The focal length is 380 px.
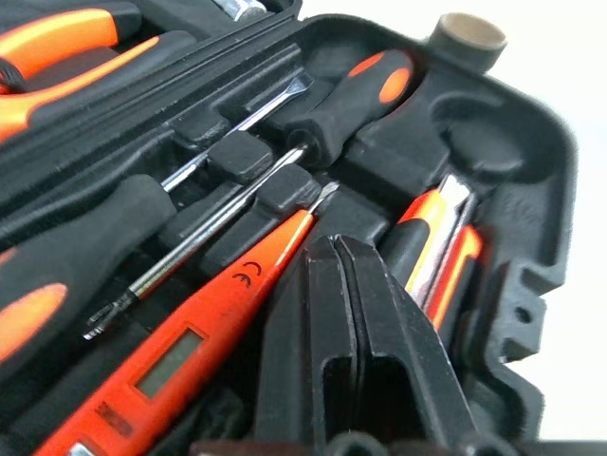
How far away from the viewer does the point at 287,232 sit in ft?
0.37

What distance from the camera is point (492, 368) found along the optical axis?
3.61 inches

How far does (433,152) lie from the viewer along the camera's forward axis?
0.14 meters

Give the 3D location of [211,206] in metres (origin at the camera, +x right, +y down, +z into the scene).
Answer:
(-0.028, -0.007, 0.115)

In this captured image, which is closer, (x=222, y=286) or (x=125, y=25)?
(x=222, y=286)

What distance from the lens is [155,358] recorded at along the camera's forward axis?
85mm

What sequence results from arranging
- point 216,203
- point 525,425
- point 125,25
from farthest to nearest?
1. point 125,25
2. point 216,203
3. point 525,425

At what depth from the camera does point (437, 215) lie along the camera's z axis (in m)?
0.12

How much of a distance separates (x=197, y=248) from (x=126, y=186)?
0.089ft

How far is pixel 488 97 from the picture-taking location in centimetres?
17.4

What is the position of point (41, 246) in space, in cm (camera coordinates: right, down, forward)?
(-6.5, 0.4, 9.2)

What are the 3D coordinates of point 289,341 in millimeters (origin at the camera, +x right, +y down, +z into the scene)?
(-2, 18, 61)

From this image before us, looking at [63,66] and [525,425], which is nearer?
[525,425]

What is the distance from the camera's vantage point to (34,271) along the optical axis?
0.288 feet

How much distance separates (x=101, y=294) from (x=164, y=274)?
17 millimetres

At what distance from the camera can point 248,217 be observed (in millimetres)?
116

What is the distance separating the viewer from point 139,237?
102 mm

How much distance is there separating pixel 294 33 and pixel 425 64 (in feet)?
0.21

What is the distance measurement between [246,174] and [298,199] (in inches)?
0.73

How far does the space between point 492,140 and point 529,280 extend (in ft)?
0.27

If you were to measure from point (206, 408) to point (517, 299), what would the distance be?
0.288 ft

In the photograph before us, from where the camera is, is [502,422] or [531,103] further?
[531,103]

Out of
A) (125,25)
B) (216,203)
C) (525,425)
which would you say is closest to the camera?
(525,425)
